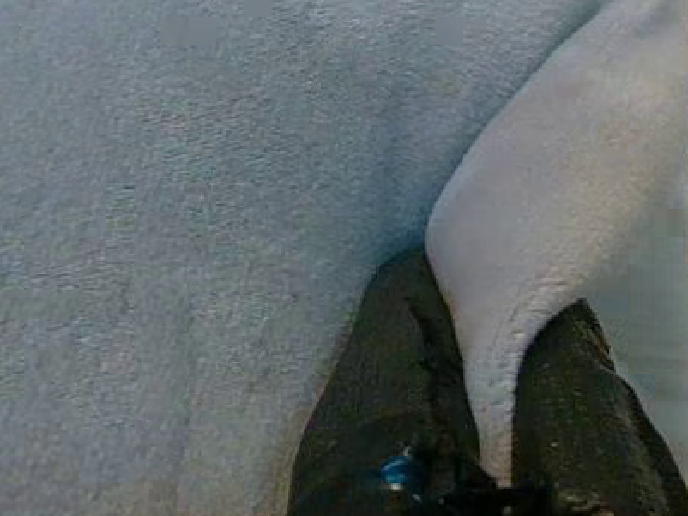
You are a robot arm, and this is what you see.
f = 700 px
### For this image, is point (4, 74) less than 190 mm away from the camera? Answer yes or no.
Yes

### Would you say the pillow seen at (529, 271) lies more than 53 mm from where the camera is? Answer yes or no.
Yes

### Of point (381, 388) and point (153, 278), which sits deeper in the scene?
Point (153, 278)

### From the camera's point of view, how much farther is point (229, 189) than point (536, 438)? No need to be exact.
30 mm

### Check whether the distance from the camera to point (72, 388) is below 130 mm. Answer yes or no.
Yes

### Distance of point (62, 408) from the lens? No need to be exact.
82 mm

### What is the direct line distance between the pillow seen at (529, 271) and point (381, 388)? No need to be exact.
21 mm

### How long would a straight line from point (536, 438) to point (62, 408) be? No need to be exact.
53 mm

